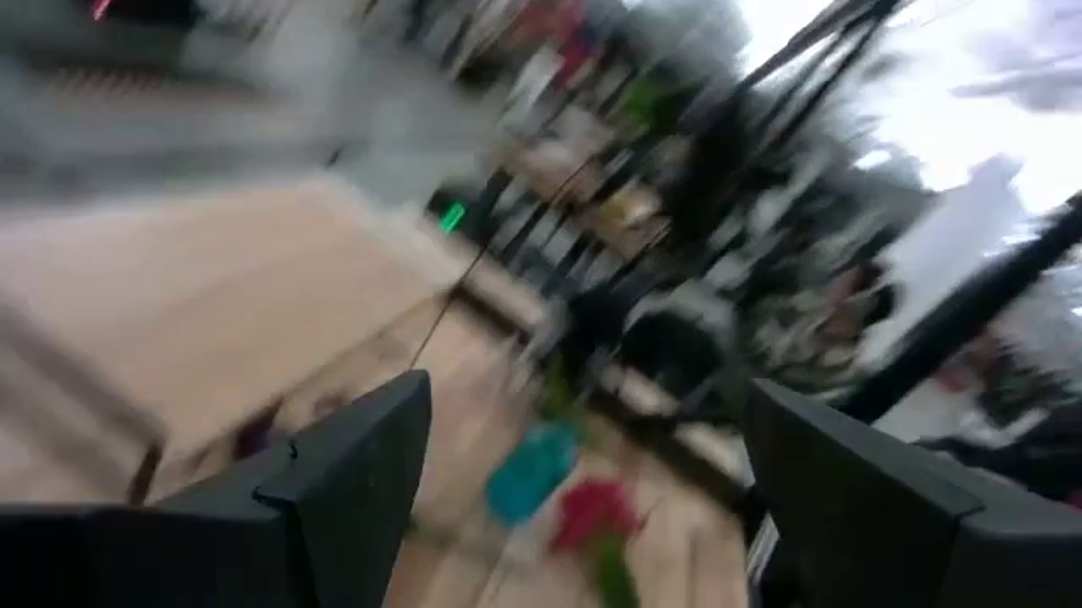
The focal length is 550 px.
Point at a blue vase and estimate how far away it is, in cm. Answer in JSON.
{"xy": [531, 473], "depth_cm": 55.5}
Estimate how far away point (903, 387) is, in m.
0.697
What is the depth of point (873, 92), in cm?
333.0
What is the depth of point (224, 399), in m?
0.317
